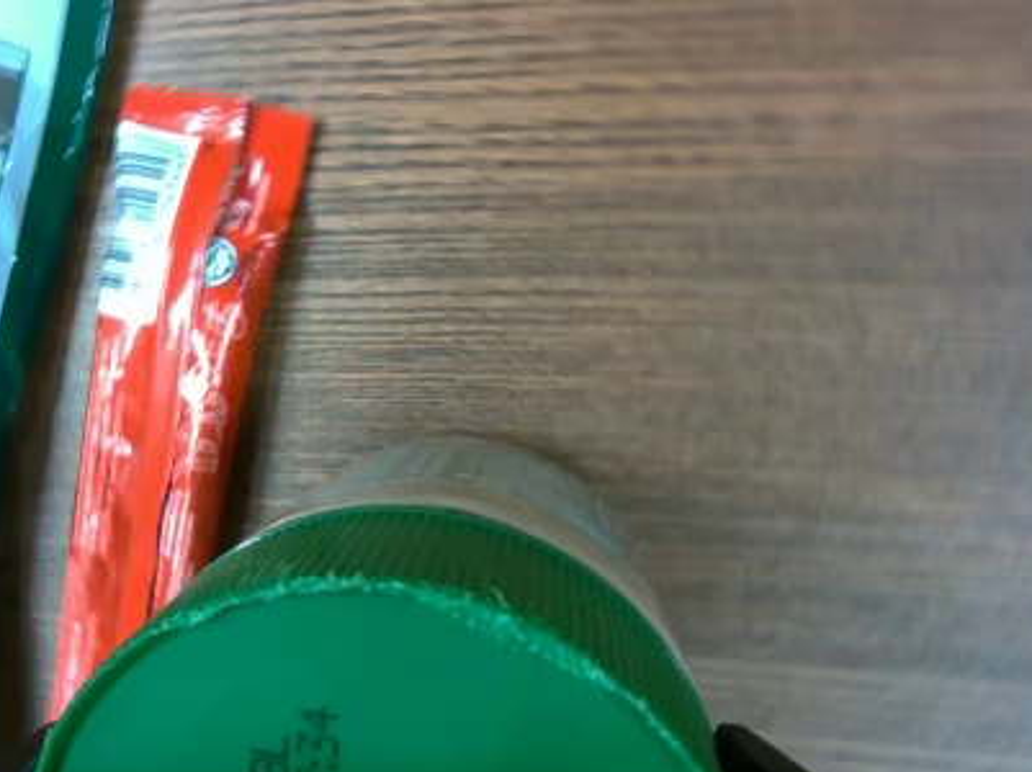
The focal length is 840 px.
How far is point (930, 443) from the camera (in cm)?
13.4
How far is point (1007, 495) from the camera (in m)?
0.133
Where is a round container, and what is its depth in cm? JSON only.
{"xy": [389, 742], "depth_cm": 6.7}
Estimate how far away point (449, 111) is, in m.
0.139
